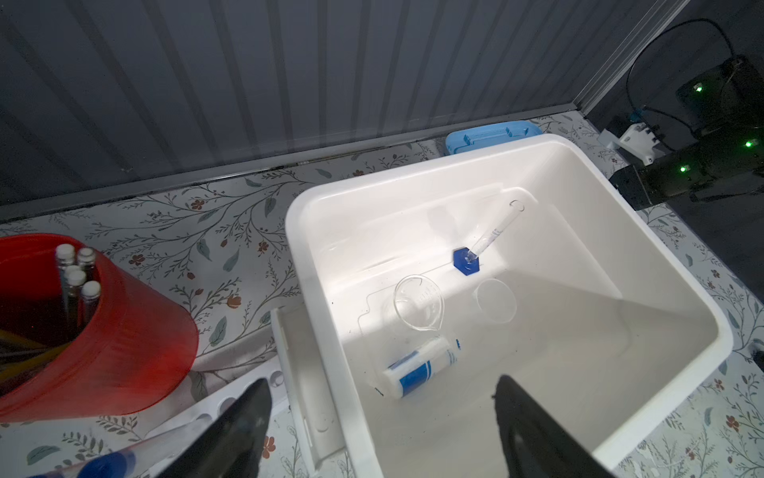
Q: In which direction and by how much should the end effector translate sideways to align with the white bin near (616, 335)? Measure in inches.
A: 10.2 in to the right
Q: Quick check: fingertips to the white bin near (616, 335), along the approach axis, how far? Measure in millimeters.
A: 152 mm
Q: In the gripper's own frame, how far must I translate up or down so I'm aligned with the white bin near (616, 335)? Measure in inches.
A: 5.2 in down
